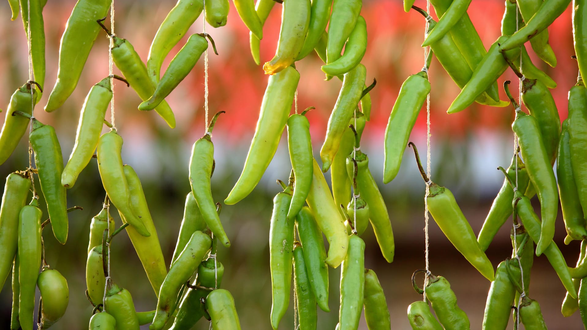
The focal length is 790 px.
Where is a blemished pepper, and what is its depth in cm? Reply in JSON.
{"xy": [266, 132], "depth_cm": 62.3}
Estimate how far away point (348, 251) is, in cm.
63.3
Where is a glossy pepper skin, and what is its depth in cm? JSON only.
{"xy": [539, 174], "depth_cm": 63.9}
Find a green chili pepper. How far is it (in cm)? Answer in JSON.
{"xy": [280, 253], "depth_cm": 64.0}
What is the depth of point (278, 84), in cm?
62.7
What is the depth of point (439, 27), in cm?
61.6
